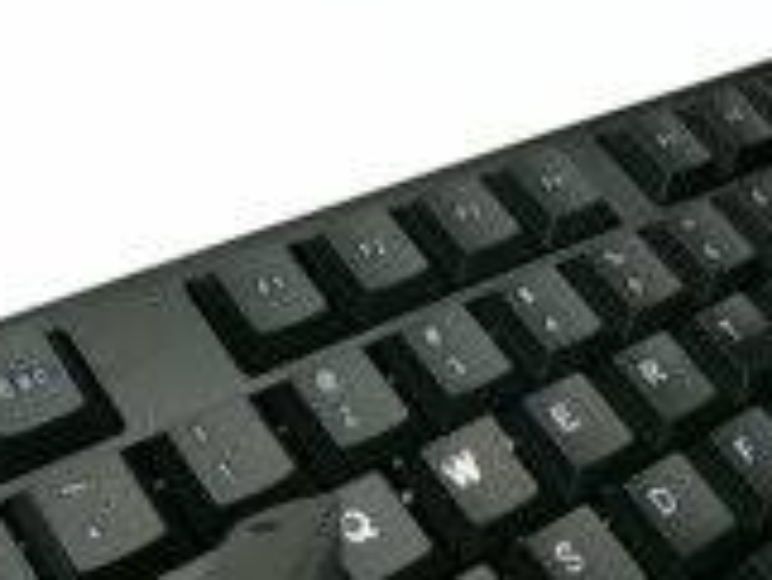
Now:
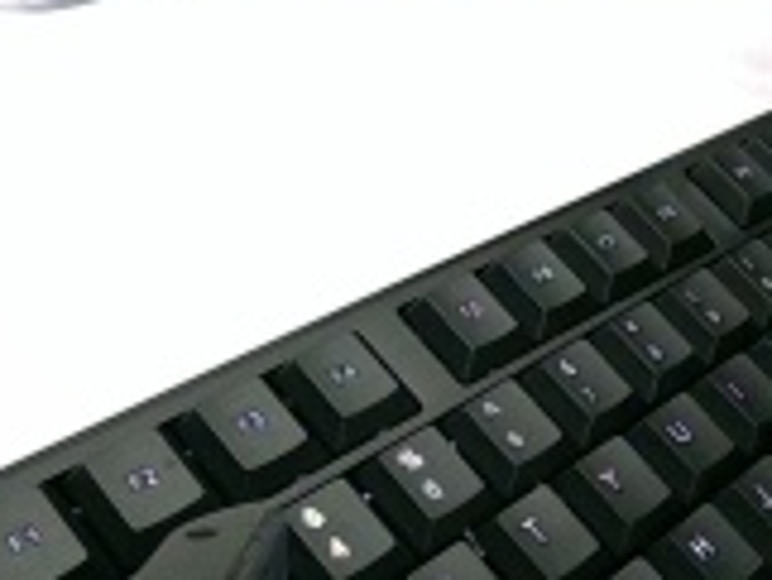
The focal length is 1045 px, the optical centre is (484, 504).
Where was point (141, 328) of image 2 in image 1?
[352, 156]
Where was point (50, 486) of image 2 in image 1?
[294, 248]
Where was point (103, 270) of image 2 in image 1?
[317, 105]
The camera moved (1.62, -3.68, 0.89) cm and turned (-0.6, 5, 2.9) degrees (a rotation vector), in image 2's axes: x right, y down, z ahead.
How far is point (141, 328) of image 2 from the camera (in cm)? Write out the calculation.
In image 1: (352, 156)
Lens distortion: small
With the camera's turn undone = (352, 156) rotated by (0.6, -5, -2.9) degrees = (239, 148)
Disparity in y = 148 - 328 = -180 px
Pixels from centre = 148 - 504 = -356 px
Depth = (focal length * move down - pixels from centre * move ahead) / disparity = (1045 * (-3.68) - (-356) * 0.89) / (-180) = (-3845.6 - (-316.84)) / (-180) = -3528.76 / (-180) = 19.6 cm
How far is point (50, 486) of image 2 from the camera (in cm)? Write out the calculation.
In image 1: (294, 248)
Lens distortion: small
With the camera's turn undone = (294, 248) rotated by (0.6, -5, -2.9) degrees = (184, 243)
Disparity in y = 243 - 486 = -243 px
Pixels from centre = 243 - 504 = -261 px
Depth = (focal length * move down - pixels from centre * move ahead) / disparity = (1045 * (-3.68) - (-261) * 0.89) / (-243) = (-3845.6 - (-232.29)) / (-243) = -3613.31 / (-243) = 14.9 cm
